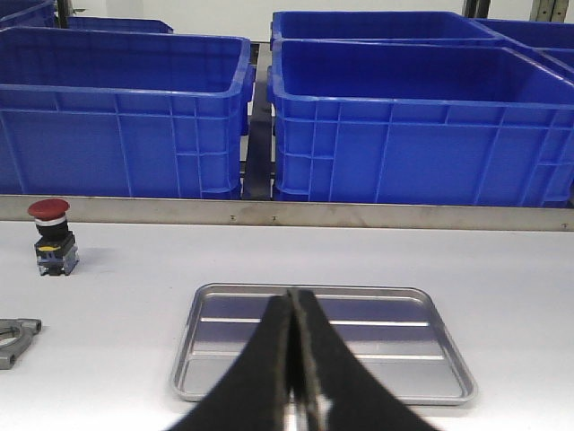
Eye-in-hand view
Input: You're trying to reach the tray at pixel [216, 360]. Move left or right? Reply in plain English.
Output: From the hand's current position, the tray at pixel [216, 360] is to the left.
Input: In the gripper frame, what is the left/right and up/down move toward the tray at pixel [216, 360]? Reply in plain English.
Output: The alignment correction needed for the tray at pixel [216, 360] in the end effector's frame is 6.1 centimeters to the left and 17.9 centimeters down.
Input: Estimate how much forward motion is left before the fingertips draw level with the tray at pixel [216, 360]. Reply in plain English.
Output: To be level with the tray at pixel [216, 360], the gripper must still advance 20.2 centimeters.
